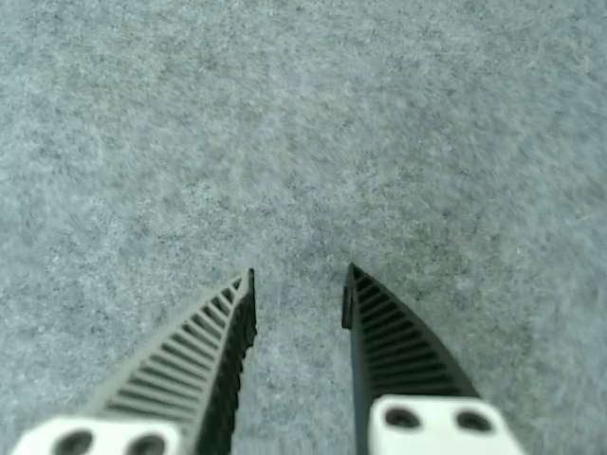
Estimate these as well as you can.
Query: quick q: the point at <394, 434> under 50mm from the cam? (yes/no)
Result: no
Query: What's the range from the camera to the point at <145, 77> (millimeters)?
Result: approximately 196mm
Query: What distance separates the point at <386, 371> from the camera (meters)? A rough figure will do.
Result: approximately 0.09m
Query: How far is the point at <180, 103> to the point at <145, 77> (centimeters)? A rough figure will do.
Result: approximately 2cm
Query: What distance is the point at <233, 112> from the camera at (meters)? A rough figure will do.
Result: approximately 0.20m
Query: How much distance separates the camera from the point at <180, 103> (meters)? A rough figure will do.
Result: approximately 0.20m
